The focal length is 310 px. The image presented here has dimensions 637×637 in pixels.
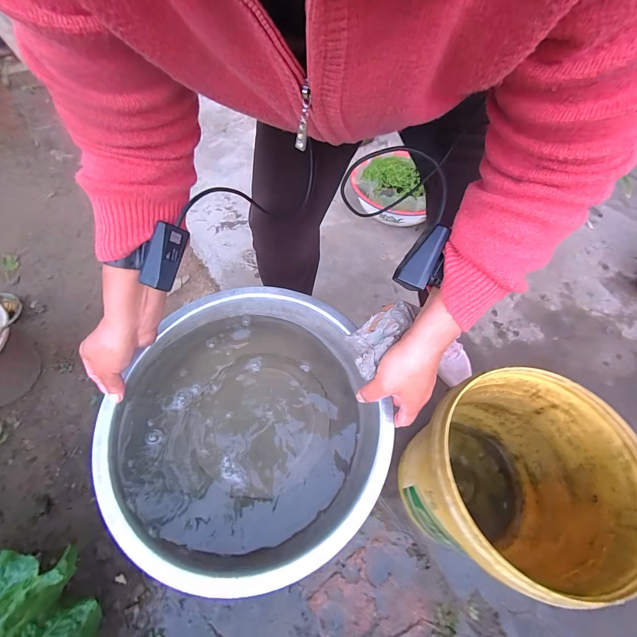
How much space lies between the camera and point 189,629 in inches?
25.36

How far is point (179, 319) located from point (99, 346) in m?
0.116

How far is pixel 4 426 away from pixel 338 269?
1.079m

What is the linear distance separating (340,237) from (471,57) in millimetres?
1052

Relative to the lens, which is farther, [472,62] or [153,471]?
[153,471]

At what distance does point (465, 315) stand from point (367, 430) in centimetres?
21.9

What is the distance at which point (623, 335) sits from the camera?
992mm

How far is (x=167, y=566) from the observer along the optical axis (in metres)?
0.337

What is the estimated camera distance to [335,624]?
643mm

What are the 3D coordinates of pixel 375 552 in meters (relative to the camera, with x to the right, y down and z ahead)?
(0.133, 0.537, 0.698)

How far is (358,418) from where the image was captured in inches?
17.84

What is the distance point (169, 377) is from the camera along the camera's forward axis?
1.463 feet

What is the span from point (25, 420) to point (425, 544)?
110.3 cm

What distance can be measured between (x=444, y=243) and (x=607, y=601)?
1.597 ft

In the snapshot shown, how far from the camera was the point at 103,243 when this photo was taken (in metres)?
0.330

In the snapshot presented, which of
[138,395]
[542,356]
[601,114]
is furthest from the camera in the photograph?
[542,356]

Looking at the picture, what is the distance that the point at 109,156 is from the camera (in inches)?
11.73

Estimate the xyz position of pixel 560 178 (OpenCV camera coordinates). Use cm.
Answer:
(18.8, -10.8, 23.4)

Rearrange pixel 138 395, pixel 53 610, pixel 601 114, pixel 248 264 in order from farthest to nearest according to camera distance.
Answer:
1. pixel 248 264
2. pixel 53 610
3. pixel 138 395
4. pixel 601 114

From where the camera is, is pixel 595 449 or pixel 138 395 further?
pixel 595 449

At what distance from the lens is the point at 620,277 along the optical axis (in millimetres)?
1116

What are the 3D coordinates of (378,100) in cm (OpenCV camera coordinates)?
(3.9, -14.0, 19.9)
